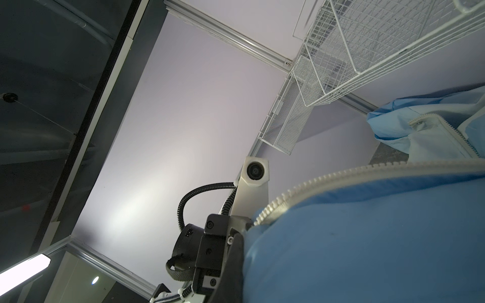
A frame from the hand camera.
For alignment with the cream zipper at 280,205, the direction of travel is right.
